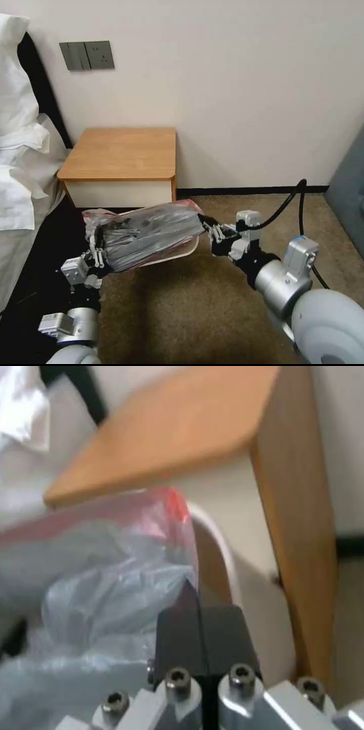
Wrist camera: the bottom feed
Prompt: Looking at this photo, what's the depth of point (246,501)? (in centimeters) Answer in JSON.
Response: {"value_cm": 40.0}

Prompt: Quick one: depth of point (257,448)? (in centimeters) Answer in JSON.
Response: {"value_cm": 35.5}

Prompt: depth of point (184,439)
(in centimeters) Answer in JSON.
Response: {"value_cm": 42.7}

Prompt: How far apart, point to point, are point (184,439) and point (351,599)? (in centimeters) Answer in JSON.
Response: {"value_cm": 49.6}

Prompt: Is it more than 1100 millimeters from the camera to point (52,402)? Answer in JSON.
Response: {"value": false}

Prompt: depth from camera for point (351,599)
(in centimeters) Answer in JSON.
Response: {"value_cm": 70.4}

